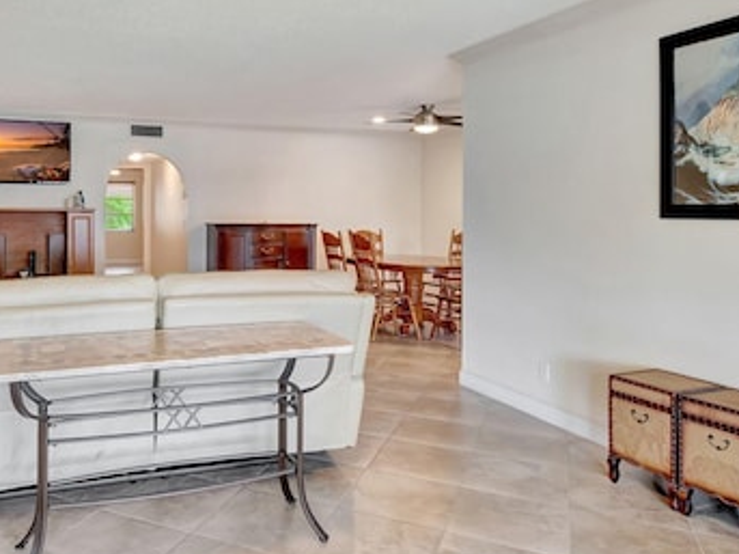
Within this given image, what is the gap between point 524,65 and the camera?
411 cm

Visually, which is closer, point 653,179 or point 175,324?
point 175,324

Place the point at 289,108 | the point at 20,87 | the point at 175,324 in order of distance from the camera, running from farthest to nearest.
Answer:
the point at 289,108 → the point at 20,87 → the point at 175,324

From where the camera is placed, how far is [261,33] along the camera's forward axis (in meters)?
3.83

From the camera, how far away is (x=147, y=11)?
3300 mm

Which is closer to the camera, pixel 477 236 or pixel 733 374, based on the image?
pixel 733 374

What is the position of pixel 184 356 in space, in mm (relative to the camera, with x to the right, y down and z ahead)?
(-662, 279, 2148)

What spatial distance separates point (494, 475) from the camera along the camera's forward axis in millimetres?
3280

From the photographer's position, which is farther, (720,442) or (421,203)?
(421,203)

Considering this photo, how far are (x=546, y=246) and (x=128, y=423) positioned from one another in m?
2.68

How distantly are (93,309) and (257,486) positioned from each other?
1139mm

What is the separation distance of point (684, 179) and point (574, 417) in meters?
1.50

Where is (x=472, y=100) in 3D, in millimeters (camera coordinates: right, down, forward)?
(725, -1299, 4577)

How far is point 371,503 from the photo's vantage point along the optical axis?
2869 mm

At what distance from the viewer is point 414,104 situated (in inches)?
258

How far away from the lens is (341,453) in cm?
342

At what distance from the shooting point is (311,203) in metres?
8.51

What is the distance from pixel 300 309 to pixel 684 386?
1.74 meters

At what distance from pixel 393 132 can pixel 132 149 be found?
3.59 metres

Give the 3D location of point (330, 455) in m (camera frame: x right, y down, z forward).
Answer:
(-0.23, 0.93, 3.38)

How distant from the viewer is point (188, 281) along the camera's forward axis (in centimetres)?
275

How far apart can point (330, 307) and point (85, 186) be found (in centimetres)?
545

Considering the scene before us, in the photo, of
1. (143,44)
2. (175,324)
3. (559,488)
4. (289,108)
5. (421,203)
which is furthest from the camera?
(421,203)
